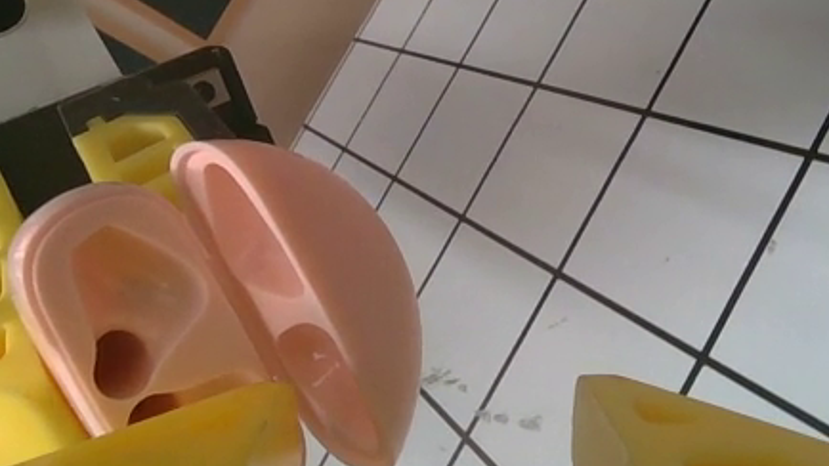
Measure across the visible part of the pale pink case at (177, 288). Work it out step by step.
Physical span ≈ 5.2 cm
Endpoints: (9, 265), (416, 321)
Span in the image = sqrt((416 - 9)^2 + (321 - 265)^2) = 411 px
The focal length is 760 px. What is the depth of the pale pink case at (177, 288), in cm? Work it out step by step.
Depth = focal length * physical span / span in the image = 760 * 5.2 / 411 = 9.6 cm
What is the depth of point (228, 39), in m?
0.769
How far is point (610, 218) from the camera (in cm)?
39.8
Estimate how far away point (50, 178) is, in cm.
14.5
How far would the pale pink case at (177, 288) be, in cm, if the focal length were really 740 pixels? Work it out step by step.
Depth = focal length * physical span / span in the image = 740 * 5.2 / 411 = 9.4 cm
